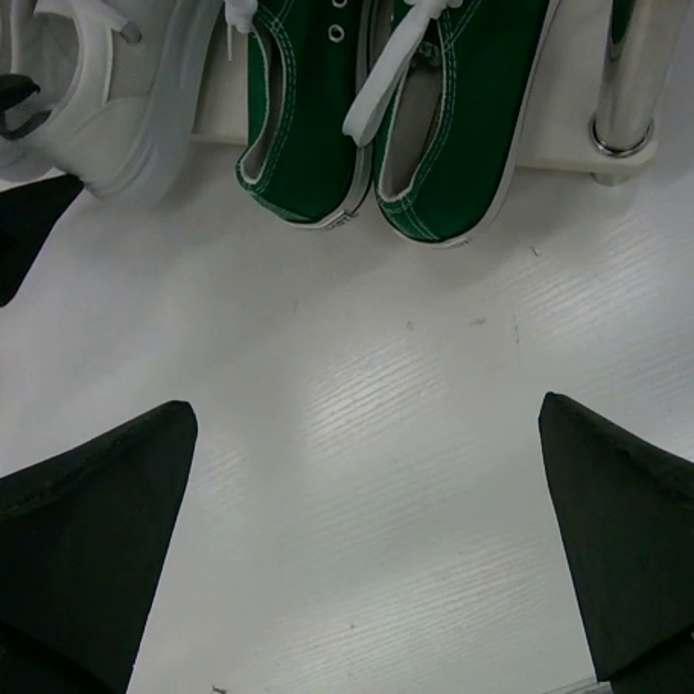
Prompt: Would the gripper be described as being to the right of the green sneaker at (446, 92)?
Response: no

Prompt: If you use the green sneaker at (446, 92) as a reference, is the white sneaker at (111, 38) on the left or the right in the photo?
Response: left

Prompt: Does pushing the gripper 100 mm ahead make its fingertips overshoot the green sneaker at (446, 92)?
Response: no

